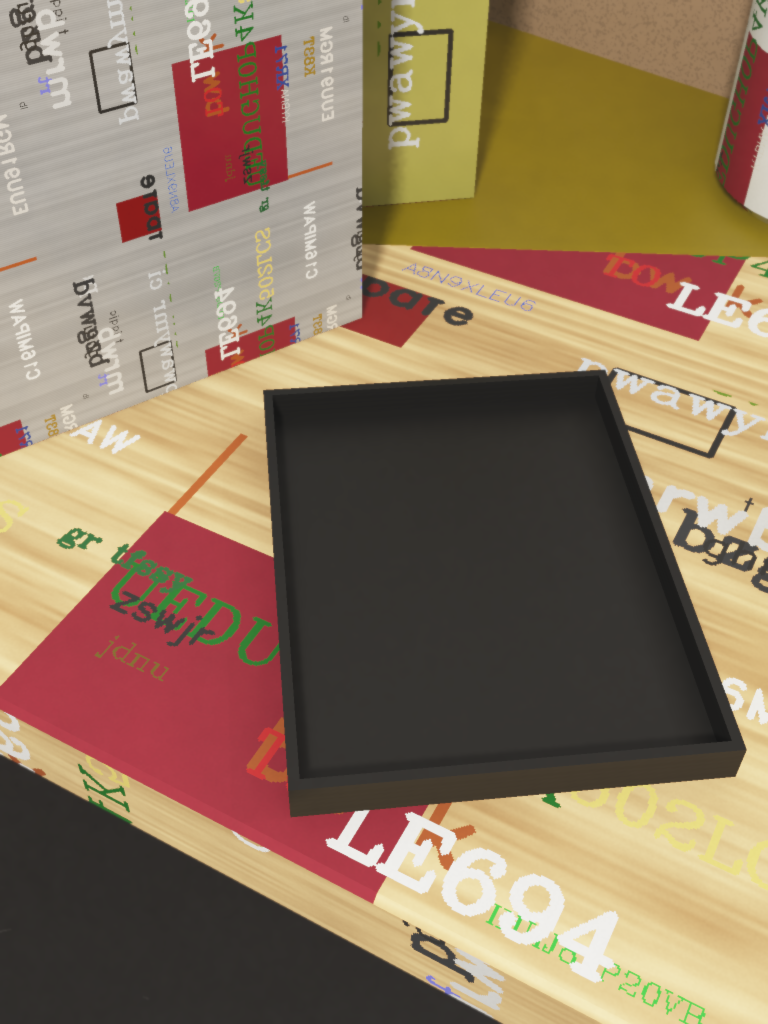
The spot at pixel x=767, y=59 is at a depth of 42.2 centimetres.
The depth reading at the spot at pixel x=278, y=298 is 38.7 centimetres.
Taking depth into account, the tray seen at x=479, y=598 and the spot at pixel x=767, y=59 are 23.4 centimetres apart.
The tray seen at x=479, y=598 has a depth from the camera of 32.5 centimetres.
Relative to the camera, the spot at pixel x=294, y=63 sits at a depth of 33.6 centimetres.
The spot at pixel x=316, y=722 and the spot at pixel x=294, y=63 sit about 18.2 centimetres from each other.
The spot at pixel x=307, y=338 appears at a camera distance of 40.6 centimetres.
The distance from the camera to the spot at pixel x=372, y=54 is 41.9 centimetres.
